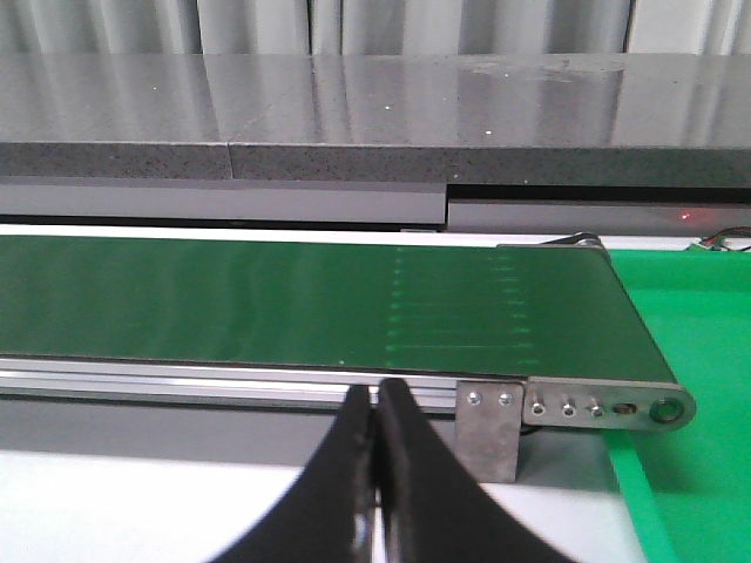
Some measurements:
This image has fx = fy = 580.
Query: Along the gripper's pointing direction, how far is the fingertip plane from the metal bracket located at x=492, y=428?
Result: 15.8 centimetres
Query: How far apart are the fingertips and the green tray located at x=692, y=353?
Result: 37.4 centimetres
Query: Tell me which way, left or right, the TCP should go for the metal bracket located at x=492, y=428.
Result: right
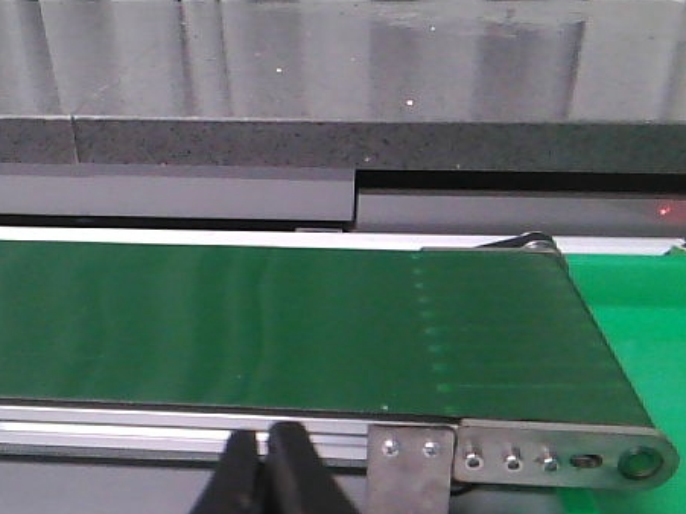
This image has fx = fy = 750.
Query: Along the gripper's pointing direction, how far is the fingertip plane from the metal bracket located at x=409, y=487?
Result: 15.7 centimetres
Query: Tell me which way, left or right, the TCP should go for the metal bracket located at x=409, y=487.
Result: right
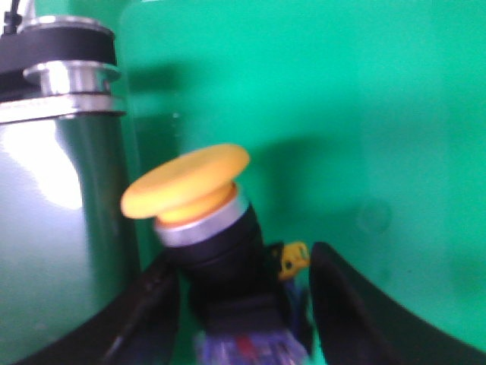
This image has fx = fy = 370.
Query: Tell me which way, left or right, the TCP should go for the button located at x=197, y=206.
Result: left
